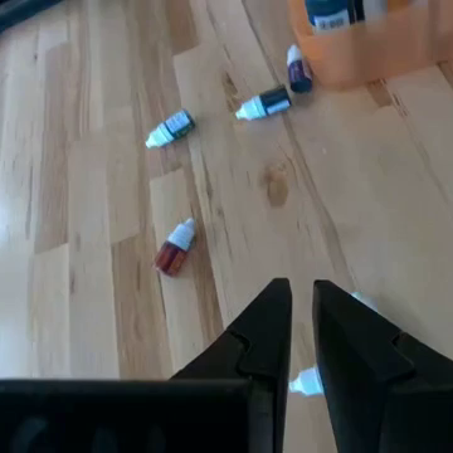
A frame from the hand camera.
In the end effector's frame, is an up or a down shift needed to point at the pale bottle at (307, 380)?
down
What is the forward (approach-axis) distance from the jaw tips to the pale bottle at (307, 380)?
roughly 104 millimetres
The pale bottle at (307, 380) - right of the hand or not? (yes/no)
yes
